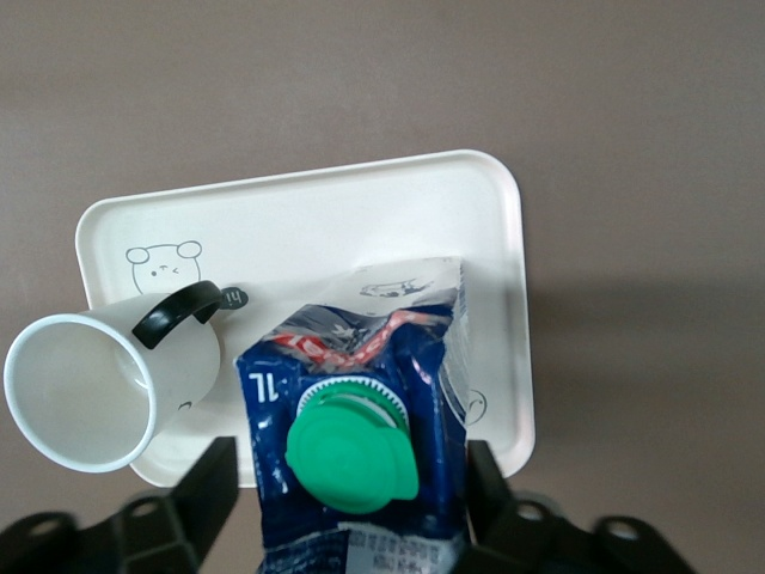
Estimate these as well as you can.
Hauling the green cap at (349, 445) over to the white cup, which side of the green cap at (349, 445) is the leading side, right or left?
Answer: left
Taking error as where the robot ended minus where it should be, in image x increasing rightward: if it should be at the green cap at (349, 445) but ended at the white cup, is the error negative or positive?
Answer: negative
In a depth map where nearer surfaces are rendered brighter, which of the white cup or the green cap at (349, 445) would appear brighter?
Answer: the green cap
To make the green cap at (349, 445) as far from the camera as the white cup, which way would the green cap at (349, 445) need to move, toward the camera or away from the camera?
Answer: away from the camera
